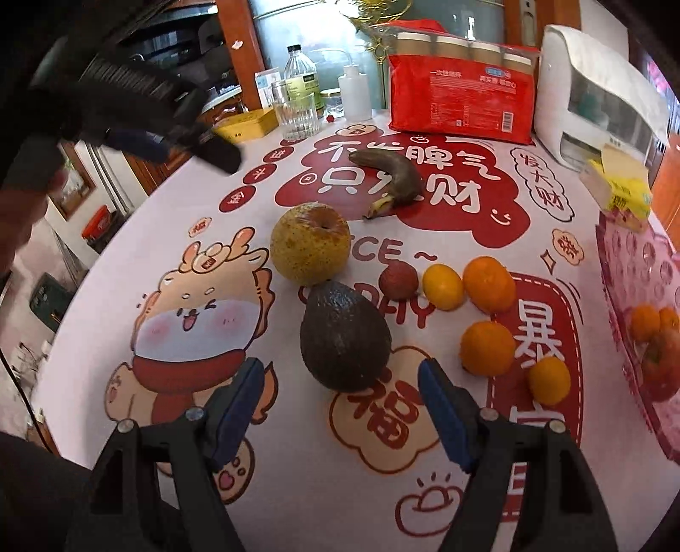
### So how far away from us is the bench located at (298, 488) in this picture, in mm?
About 134 mm from the camera.

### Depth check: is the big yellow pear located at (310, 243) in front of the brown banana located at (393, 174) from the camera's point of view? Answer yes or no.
Yes.

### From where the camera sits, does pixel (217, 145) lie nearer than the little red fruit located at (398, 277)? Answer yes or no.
Yes.

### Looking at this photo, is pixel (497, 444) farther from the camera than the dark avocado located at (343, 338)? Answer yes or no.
No.

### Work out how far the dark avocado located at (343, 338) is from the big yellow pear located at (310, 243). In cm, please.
They're about 7.7 cm apart.

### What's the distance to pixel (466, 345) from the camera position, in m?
Roughly 0.152 m from the viewpoint.

